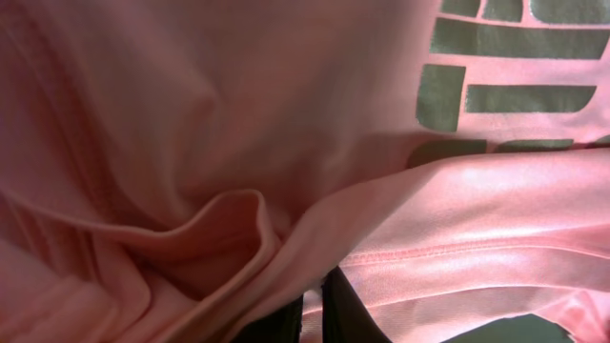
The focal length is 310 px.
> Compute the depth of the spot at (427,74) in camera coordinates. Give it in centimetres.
9.1 cm
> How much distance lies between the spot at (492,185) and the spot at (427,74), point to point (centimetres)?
5.2 cm
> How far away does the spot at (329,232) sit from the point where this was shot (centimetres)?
9.5 cm
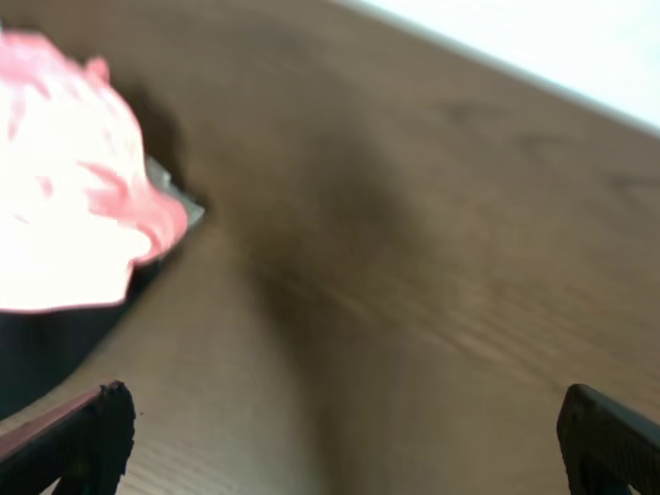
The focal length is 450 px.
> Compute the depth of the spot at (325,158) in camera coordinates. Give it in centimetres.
43.2 cm
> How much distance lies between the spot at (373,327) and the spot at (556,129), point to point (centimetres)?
32.1 cm
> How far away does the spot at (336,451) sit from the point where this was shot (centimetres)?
33.6 cm
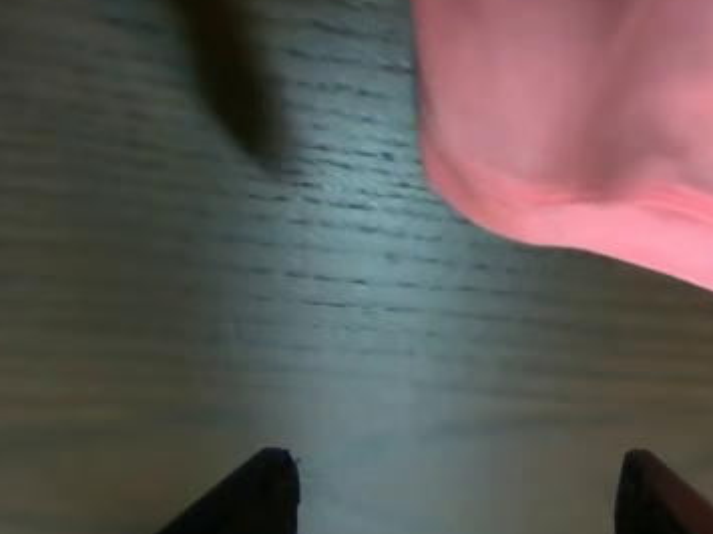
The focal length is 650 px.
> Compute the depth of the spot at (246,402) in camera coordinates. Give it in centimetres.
15.5 cm
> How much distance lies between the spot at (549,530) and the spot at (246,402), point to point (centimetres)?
12.1 cm
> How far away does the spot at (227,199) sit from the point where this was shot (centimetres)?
11.4 cm
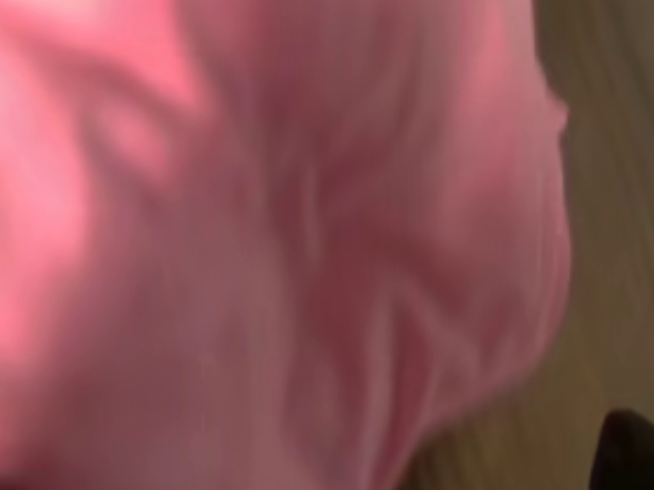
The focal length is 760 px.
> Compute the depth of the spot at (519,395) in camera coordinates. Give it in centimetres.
33.6 cm
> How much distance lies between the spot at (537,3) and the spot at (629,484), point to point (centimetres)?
31.1 cm
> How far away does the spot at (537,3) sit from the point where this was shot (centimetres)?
35.6 cm
